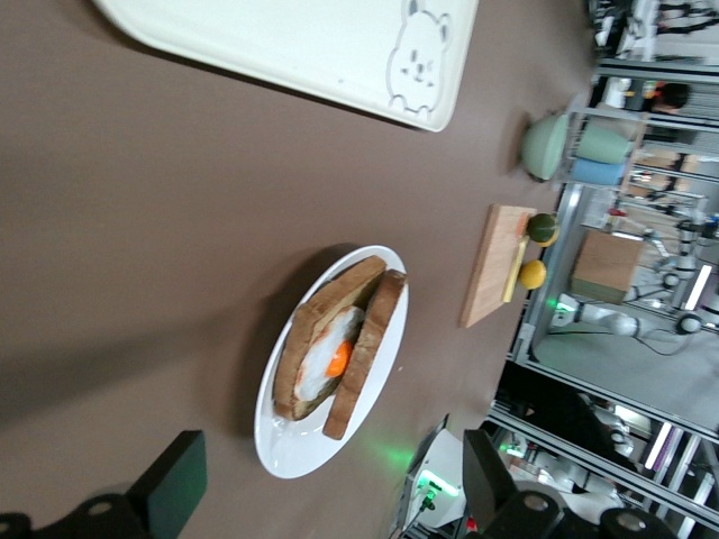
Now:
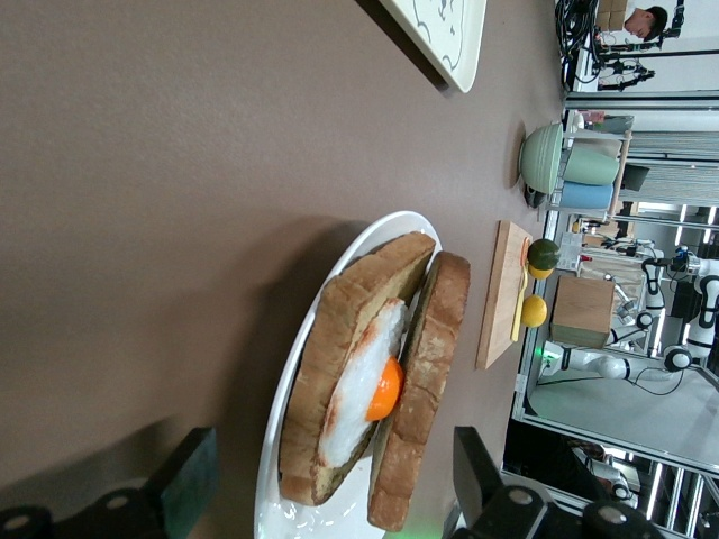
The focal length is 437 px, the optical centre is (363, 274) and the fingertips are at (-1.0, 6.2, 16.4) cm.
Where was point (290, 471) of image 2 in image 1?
[280, 400]
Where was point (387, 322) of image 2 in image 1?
[340, 323]
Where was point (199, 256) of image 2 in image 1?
[230, 288]
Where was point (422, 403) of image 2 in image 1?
[359, 371]
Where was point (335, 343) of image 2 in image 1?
[301, 339]
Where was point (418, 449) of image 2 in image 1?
[355, 396]
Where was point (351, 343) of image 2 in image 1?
[311, 339]
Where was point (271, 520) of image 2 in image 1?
[266, 426]
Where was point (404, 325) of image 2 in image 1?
[359, 318]
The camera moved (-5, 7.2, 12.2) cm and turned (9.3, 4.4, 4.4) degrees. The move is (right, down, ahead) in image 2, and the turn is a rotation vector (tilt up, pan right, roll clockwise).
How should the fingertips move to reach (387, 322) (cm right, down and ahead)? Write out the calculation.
In image 1: (340, 323)
Lens distortion: small
With the camera's turn undone = (340, 323) rotated by (-9.3, -4.4, -4.4) degrees = (312, 400)
Shift in y = 400 − 322 = 78 px
Pixels from centre = 400 − 274 = 126 px
Depth = (focal length × move down − pixels from centre × move ahead) ÷ shift = (437 × 7.2 − 126 × 12.2) ÷ 78 = (3146.4 − 1537.2) ÷ 78 = 1609.2 ÷ 78 = 20.6 cm
Right of the camera = (x − centre x) × depth ÷ focal length = (387 − 363) × 20.6 ÷ 437 = 1.1 cm
Down from the camera = (y − centre y) × depth ÷ focal length = (322 − 274) × 20.6 ÷ 437 = 2.3 cm
Offset = (right, down, depth) − fingertips = (1.1, 2.3, 20.6) − (-1.0, 6.2, 16.4) = (2.1, -3.9, 4.2) cm
Is that point where the fingertips would close? no
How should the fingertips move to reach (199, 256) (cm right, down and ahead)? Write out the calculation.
In image 1: (230, 288)
Lens distortion: small
With the camera's turn undone = (230, 288) rotated by (-9.3, -4.4, -4.4) degrees = (193, 373)
Shift in y = 373 − 256 = 117 px
Pixels from centre = 373 − 274 = 99 px
Depth = (focal length × move down − pixels from centre × move ahead) ÷ shift = (437 × 7.2 − 99 × 12.2) ÷ 117 = (3146.4 − 1207.8) ÷ 117 = 1938.6 ÷ 117 = 16.6 cm
Right of the camera = (x − centre x) × depth ÷ focal length = (199 − 363) × 16.6 ÷ 437 = -6.2 cm
Down from the camera = (y − centre y) × depth ÷ focal length = (256 − 274) × 16.6 ÷ 437 = -0.7 cm
Offset = (right, down, depth) − fingertips = (-6.2, -0.7, 16.6) − (-1.0, 6.2, 16.4) = (-5.2, -6.9, 0.2) cm
Is that point where the fingertips would close? no
